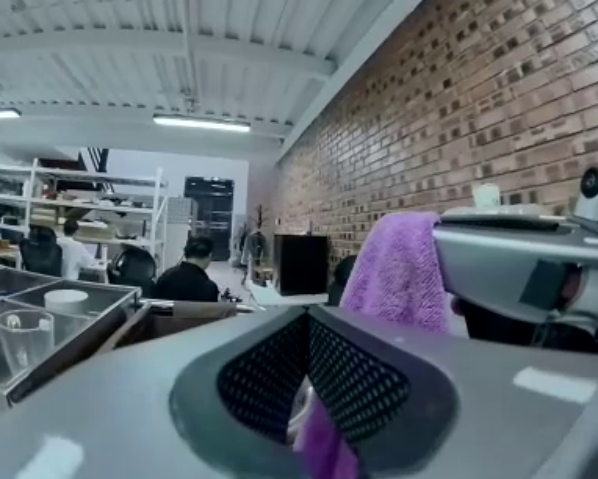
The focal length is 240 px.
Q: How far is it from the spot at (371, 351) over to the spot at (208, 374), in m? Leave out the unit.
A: 0.053
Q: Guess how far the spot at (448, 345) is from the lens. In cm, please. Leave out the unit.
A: 7.6
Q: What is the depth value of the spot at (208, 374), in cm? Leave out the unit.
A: 6.8
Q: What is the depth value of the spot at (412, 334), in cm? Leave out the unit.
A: 8.8
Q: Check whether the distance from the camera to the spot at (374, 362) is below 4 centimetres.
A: no
